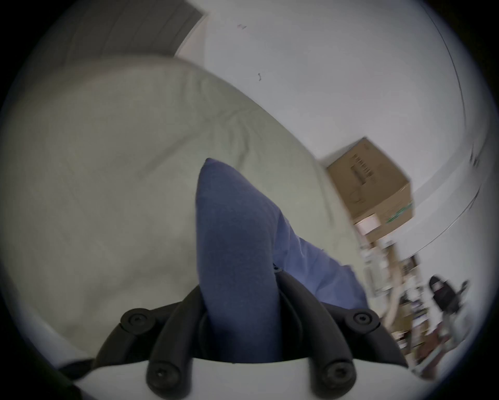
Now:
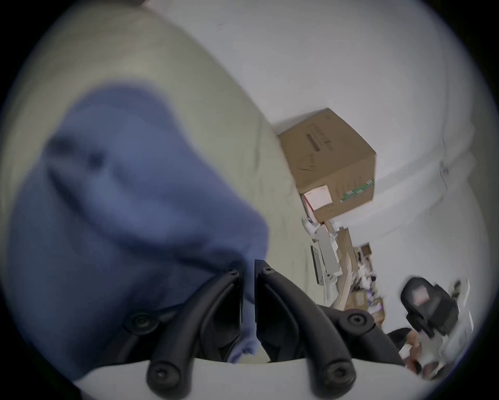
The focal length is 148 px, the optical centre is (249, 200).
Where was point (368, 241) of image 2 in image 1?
[415, 253]
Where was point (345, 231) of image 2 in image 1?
[393, 247]
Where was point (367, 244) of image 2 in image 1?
[413, 256]
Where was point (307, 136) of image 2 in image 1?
[352, 169]
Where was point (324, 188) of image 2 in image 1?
[373, 216]
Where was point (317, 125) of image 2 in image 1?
[359, 156]
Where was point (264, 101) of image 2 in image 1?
[312, 141]
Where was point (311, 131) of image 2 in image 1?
[355, 163]
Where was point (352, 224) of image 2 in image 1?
[398, 236]
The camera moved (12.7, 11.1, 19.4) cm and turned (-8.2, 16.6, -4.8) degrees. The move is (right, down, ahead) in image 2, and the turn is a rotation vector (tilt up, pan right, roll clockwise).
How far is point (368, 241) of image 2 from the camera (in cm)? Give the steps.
Match in image 1: (415, 253)
Lens distortion: too large to triangulate
Estimated depth ≈ 209.8 cm
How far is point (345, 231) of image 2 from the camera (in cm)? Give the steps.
Match in image 1: (393, 247)
Lens distortion: too large to triangulate
Estimated depth ≈ 146.7 cm
